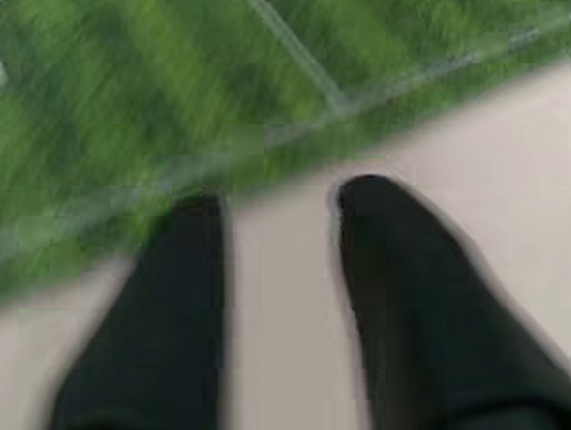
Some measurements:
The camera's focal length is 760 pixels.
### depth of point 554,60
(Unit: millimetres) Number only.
212

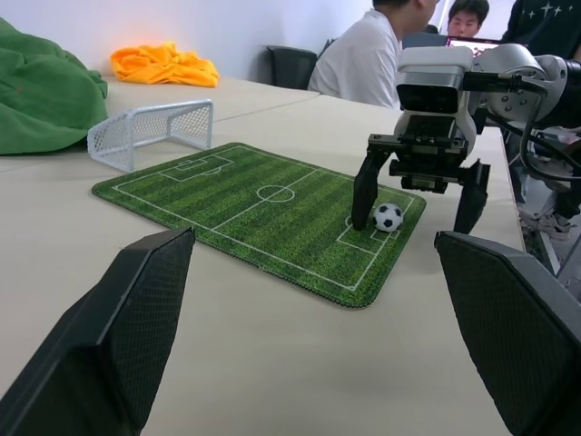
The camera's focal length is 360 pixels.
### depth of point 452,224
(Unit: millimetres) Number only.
305

